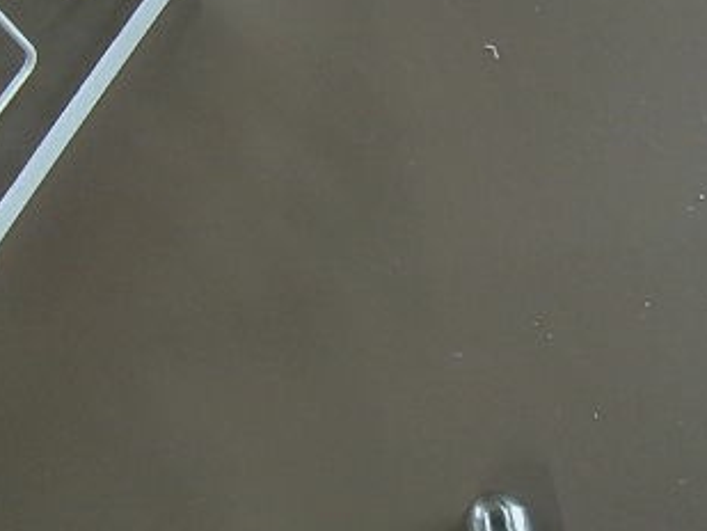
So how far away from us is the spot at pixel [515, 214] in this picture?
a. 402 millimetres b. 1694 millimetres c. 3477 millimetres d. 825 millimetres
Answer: a. 402 millimetres
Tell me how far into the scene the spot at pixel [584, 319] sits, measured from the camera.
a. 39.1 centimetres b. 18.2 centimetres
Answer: a. 39.1 centimetres
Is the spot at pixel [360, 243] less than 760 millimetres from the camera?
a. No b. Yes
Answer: b. Yes
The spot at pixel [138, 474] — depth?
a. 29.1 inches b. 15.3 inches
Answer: b. 15.3 inches
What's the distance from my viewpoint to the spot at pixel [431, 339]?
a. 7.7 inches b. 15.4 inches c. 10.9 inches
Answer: b. 15.4 inches
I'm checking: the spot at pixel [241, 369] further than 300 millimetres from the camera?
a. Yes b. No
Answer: a. Yes
